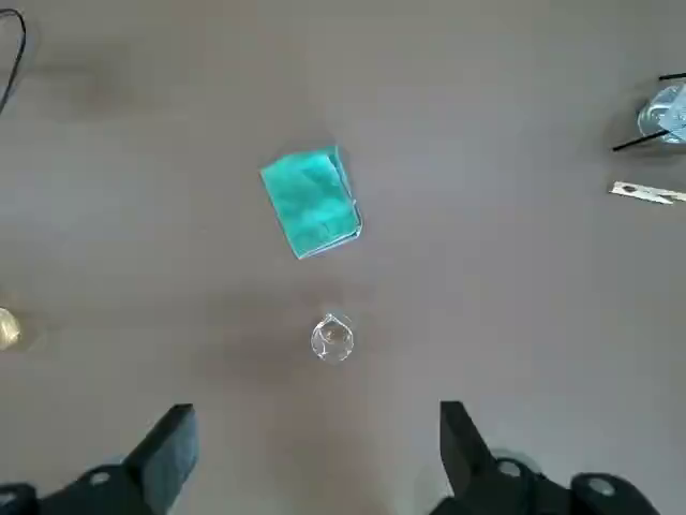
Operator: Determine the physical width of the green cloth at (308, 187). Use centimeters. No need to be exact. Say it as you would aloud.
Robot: twelve centimetres
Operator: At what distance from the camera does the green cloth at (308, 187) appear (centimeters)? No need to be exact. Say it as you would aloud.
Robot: sixty-one centimetres
